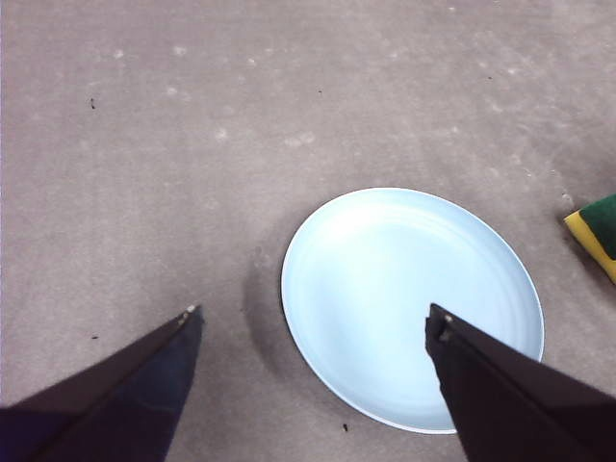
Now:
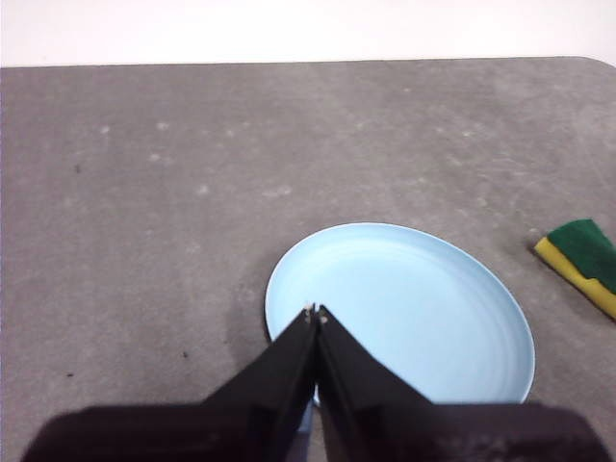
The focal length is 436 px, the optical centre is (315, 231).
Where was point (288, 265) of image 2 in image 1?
[306, 233]
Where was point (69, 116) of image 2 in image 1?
[80, 36]
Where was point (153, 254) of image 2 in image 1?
[171, 210]
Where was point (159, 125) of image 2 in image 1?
[176, 49]
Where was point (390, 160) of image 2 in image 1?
[423, 103]
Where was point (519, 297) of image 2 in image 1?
[538, 274]
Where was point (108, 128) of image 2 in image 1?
[122, 52]
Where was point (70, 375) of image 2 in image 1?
[95, 338]
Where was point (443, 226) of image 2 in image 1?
[470, 188]
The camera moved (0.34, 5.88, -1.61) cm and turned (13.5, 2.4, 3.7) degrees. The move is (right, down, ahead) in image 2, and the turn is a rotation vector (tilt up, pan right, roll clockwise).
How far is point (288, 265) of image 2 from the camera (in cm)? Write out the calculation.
Same point in image 1: (306, 233)
Lens distortion: small
Without the rotation = (306, 233) rotated by (-13.5, -2.4, -3.7) degrees = (291, 339)
Disparity in y = 339 - 265 = 74 px
Pixels from centre = 339 - 231 = 108 px
Depth = (focal length * move down - pixels from centre * move ahead) / disparity = (436 * 5.88 - 108 * (-1.61)) / 74 = (2563.68 - (-173.88)) / 74 = 2737.56 / 74 = 37.0 cm
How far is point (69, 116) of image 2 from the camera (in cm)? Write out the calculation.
Same point in image 1: (80, 36)
Lens distortion: small
Without the rotation = (80, 36) rotated by (-13.5, -2.4, -3.7) degrees = (65, 161)
Disparity in y = 161 - 116 = 45 px
Pixels from centre = 161 - 231 = -70 px
Depth = (focal length * move down - pixels from centre * move ahead) / disparity = (436 * 5.88 - (-70) * (-1.61)) / 45 = (2563.68 - 112.7) / 45 = 2450.98 / 45 = 54.5 cm
